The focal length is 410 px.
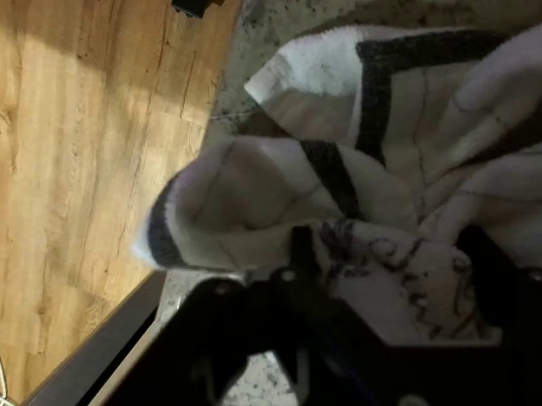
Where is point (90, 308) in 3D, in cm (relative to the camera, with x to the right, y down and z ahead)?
(-58.8, 34.7, 141.5)

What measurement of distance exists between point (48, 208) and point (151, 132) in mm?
436

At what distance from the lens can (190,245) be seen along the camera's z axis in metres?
0.153

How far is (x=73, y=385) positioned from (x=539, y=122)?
490 mm

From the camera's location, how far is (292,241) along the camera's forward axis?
0.150 meters

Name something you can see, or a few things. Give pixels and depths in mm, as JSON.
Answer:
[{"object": "cloth", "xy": [259, 191], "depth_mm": 159}]

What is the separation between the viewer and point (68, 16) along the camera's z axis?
1092mm

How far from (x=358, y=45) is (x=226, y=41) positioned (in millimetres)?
967

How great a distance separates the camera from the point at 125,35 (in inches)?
42.39

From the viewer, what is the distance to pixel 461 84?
14.1cm

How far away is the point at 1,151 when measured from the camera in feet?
4.192

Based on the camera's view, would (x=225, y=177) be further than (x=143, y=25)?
No

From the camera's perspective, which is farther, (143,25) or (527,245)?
(143,25)

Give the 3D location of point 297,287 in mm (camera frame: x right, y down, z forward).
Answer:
(8, 24, 116)

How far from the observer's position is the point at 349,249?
0.141m

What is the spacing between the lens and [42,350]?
1.530 m

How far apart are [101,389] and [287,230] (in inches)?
13.81

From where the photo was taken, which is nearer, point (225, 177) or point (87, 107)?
point (225, 177)
